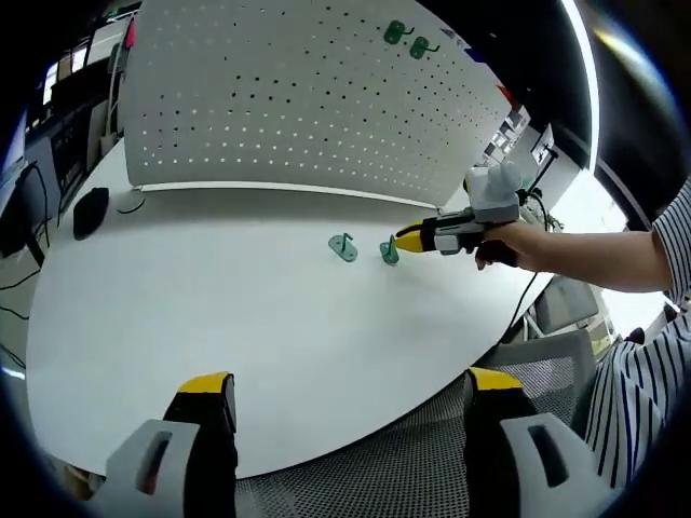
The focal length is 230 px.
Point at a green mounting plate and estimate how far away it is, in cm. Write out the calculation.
Position in the image: (339, 243)
Edge pixels: (335, 236), (356, 257)
Apparent size = √((356 − 335)² + (257 − 236)²) = 30 px
Real size ≈ 4.3 cm
Depth = focal length × real size / apparent size = 230 × 4.3 / 30 = 33.0 cm
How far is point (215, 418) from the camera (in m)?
0.06
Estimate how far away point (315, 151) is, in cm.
33.5
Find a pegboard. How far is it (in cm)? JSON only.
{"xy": [248, 91], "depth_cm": 21.2}
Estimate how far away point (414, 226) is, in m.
0.32
